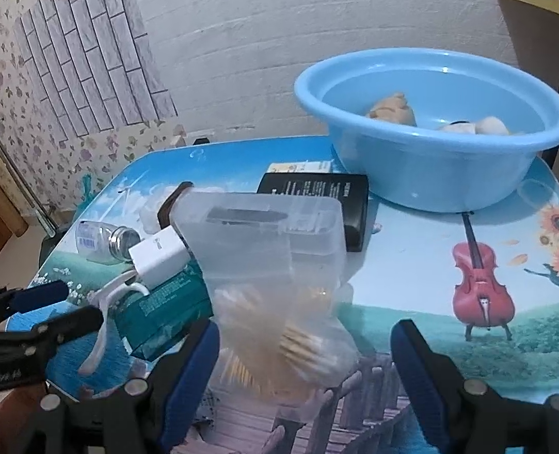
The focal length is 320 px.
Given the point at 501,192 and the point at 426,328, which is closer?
the point at 426,328

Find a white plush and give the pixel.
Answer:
(485,127)

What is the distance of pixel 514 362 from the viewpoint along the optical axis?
0.452 feet

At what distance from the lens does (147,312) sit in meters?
0.218

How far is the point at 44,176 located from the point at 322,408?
1714mm

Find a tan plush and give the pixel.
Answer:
[392,109]

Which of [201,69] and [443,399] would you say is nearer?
[443,399]

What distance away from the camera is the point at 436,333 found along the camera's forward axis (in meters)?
0.169

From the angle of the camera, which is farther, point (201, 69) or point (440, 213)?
point (201, 69)

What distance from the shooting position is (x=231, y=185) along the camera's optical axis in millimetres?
339

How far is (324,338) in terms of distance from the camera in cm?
12.5

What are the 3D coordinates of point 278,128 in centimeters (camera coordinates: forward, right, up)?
(86.9, -0.4, 27.8)

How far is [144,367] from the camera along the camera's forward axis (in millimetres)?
194

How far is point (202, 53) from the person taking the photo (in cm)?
74.5

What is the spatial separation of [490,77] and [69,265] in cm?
52.8

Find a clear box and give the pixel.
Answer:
(258,223)

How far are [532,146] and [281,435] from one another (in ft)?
0.736

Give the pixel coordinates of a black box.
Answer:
(325, 192)

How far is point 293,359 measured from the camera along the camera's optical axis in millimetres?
124

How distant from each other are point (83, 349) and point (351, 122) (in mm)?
270

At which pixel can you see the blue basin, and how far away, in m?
(433, 171), 0.196 m

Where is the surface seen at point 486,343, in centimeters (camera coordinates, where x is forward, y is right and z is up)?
(15.4, 12.6, -7.1)
